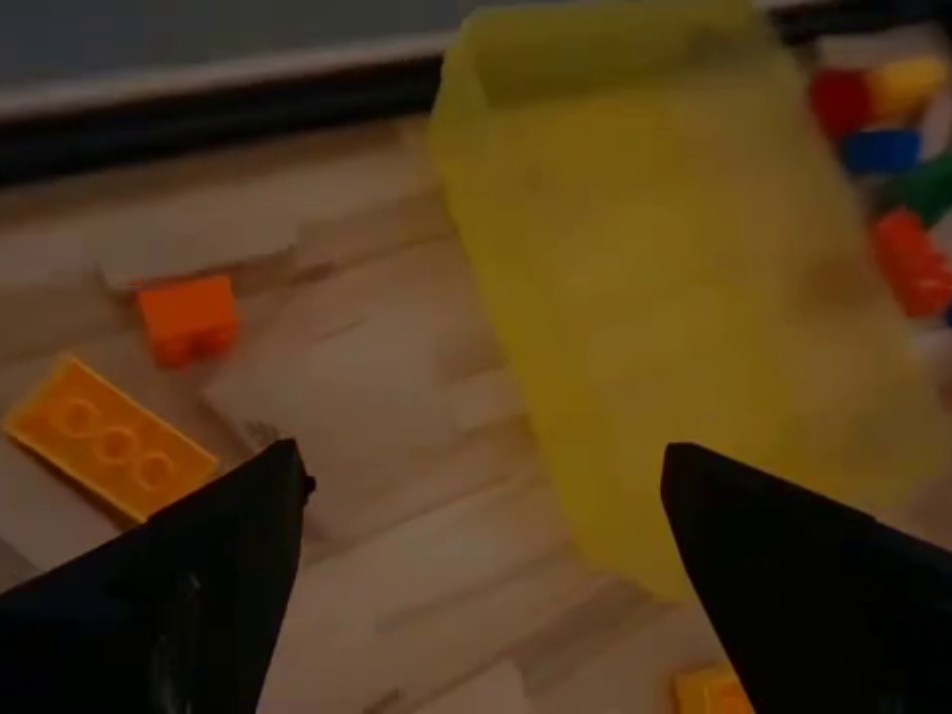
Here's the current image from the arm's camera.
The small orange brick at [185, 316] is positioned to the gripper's left.
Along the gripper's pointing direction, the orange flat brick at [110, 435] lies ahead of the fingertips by 10.4 cm.
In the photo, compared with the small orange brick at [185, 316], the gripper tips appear lower.
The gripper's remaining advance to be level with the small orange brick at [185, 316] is 12.5 cm.
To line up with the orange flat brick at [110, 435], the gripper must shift left.
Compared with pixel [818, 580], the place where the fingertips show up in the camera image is higher.
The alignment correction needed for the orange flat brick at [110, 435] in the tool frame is 12.4 cm left and 4.5 cm down.
